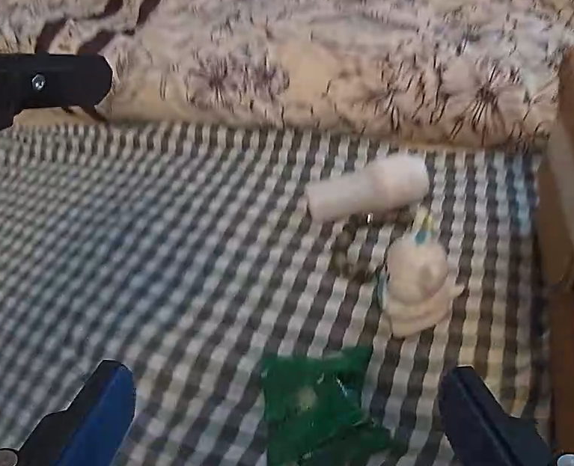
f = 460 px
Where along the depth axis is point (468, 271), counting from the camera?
The range from the camera to point (468, 271) is 312mm.
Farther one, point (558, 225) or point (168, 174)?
Of point (558, 225) and point (168, 174), the one farther from the camera is point (168, 174).
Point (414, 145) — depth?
Relative to the camera, point (414, 145) sits at a depth of 439mm.
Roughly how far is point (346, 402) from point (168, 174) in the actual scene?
The estimated distance from point (168, 174) to point (346, 402) is 308mm.
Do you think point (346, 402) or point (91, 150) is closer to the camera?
The nearer to the camera, of point (346, 402) and point (91, 150), is point (346, 402).
